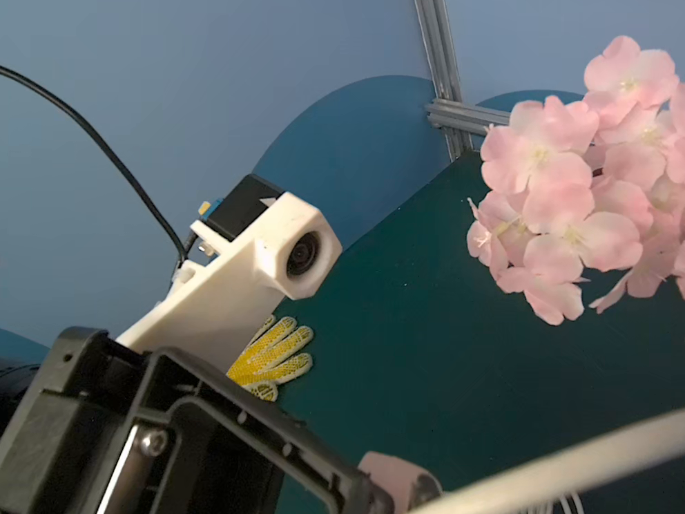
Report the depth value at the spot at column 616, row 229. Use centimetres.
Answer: 15.9
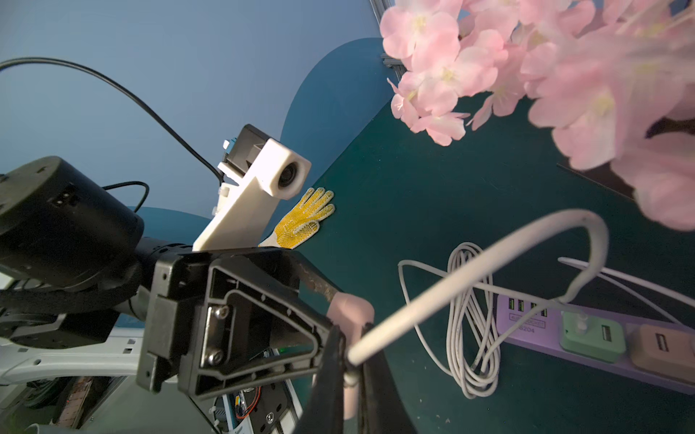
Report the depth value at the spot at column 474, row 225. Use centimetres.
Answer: 40.9
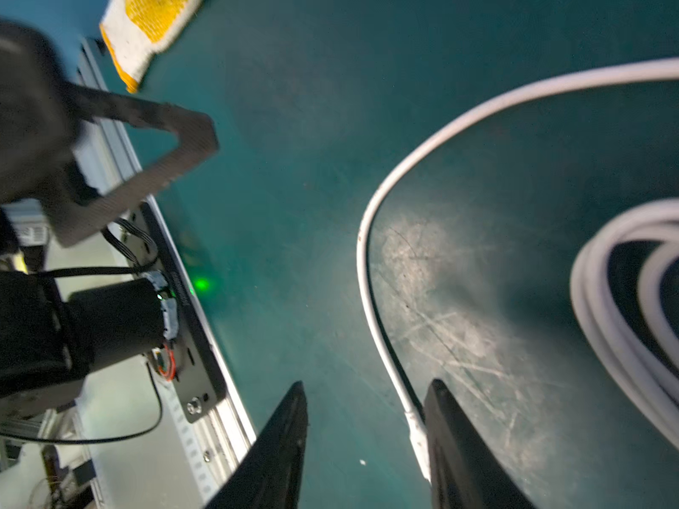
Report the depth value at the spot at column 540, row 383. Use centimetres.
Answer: 11.1
